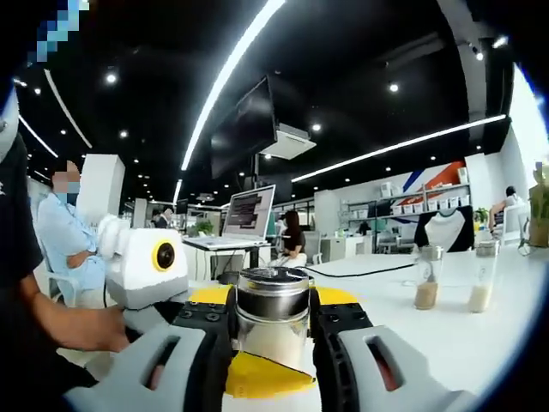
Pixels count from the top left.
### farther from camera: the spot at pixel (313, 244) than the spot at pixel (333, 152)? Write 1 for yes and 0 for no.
0

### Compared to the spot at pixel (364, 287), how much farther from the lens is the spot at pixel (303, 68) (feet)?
The spot at pixel (303, 68) is farther by 5.0 ft.

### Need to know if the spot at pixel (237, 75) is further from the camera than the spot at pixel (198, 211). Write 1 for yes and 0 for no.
0

